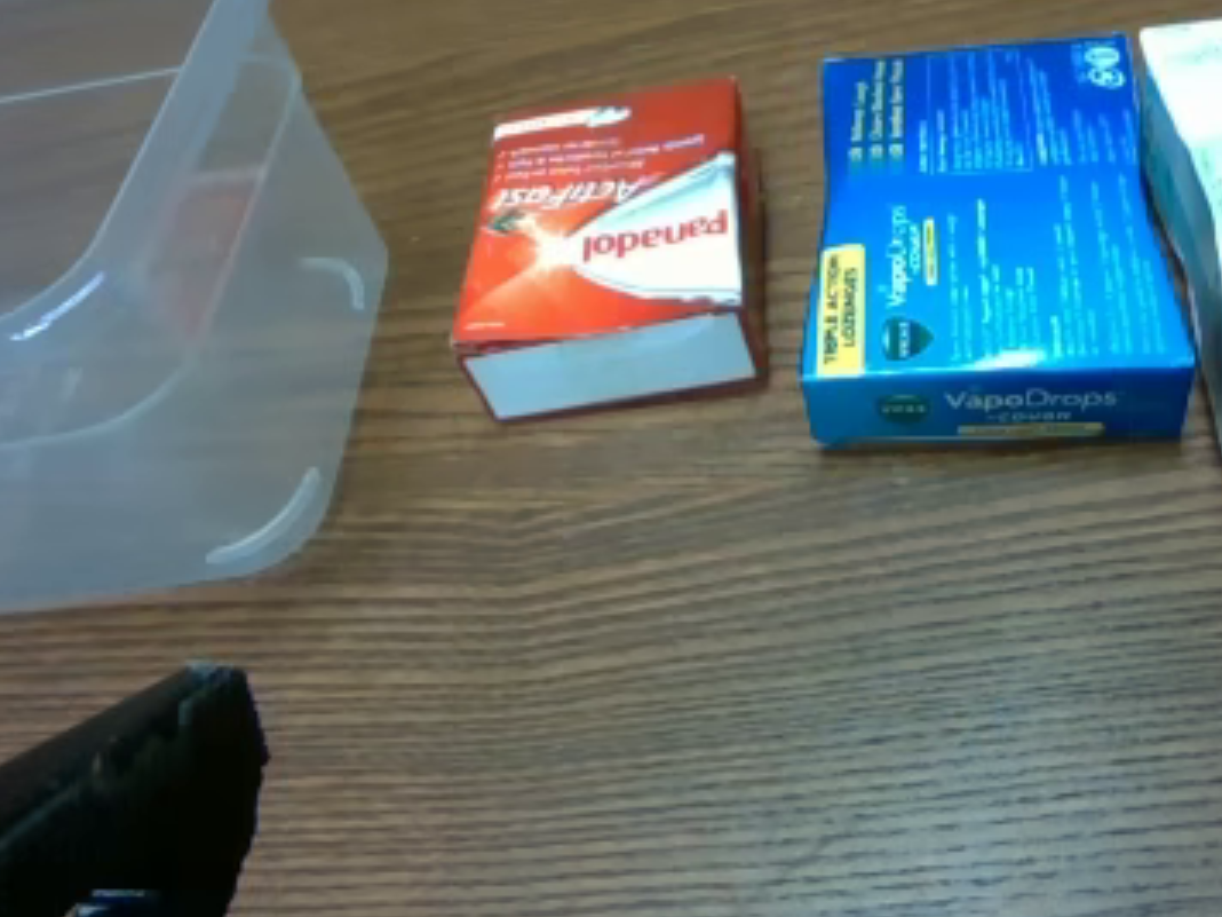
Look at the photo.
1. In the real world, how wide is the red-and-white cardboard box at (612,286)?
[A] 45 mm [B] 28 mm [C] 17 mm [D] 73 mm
[D]
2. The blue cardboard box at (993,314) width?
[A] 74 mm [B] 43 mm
[A]
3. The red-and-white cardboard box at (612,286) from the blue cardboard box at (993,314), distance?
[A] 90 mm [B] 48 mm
[A]
